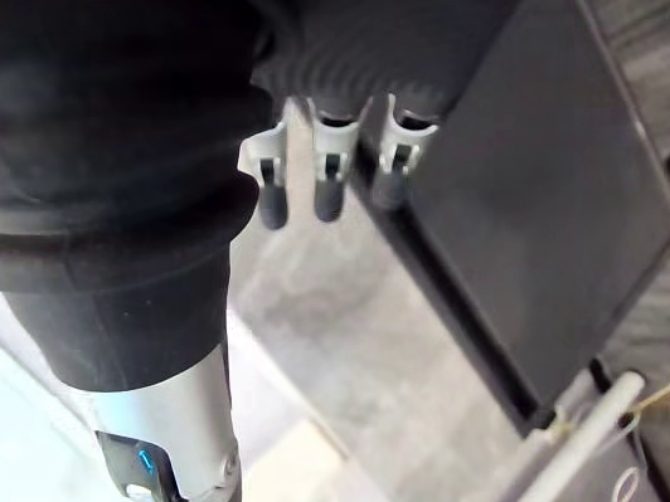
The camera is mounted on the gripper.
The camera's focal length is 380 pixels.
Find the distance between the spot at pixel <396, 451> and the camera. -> Around 34.9cm.
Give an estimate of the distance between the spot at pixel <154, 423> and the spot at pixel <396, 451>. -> Around 33.0cm.
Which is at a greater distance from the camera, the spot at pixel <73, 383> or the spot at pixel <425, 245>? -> The spot at pixel <425, 245>.
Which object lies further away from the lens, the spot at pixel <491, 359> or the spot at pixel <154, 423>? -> The spot at pixel <491, 359>.
